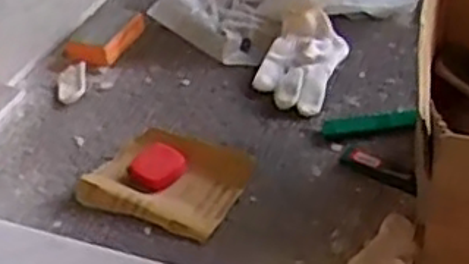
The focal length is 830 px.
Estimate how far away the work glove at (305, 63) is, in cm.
102.9
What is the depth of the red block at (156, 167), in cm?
88.2
